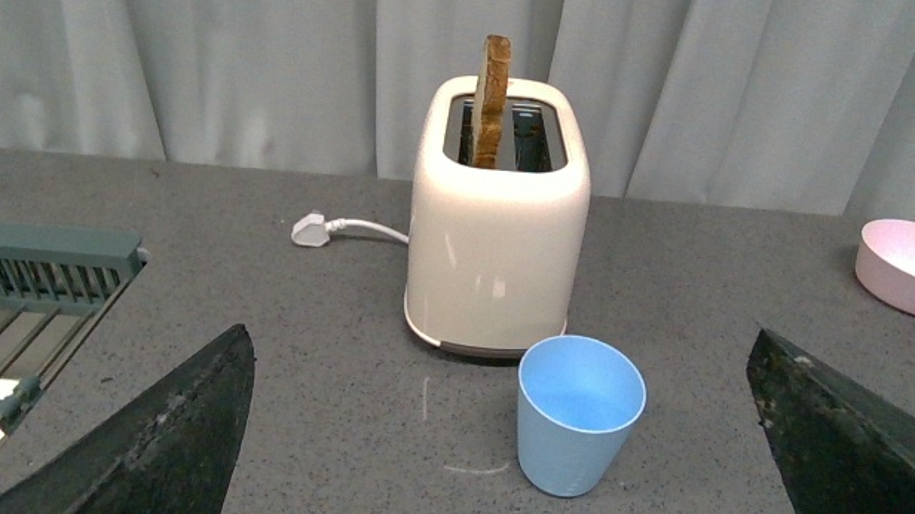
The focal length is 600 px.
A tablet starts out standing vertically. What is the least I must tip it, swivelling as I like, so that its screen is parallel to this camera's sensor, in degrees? 36
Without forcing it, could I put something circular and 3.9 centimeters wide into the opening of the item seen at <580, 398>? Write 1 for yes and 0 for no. 1
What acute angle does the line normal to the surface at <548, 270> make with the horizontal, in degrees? 2
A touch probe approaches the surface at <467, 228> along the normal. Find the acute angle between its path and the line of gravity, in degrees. 87
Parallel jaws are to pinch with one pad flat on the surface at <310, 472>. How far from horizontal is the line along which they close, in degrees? 90
